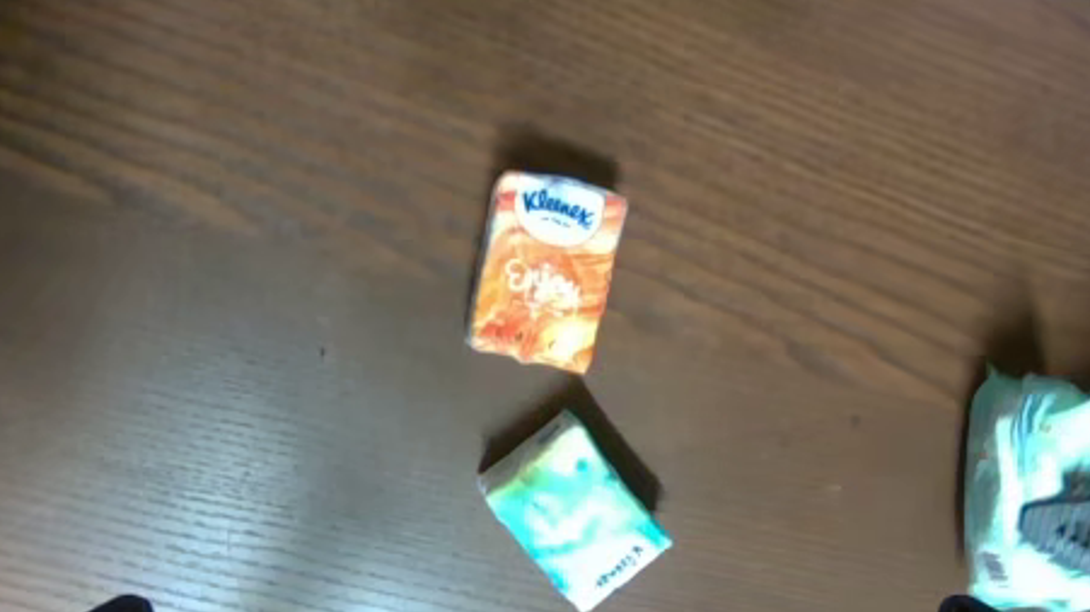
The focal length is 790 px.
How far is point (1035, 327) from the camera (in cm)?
39.9
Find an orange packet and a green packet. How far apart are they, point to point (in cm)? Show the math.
Orange packet: pixel (559, 218), depth ≈ 31.1 cm
Green packet: pixel (581, 523), depth ≈ 33.4 cm
Offset in the image plane ≈ 12.5 cm
Depth offset = 33.4 - 31.1 = 2.3 cm
Straight-line distance = √(offset in the image plane² + depth offset²) = √(12.5² + 2.3²) = 12.7 cm
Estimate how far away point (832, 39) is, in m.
0.352
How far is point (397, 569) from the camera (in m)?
0.357
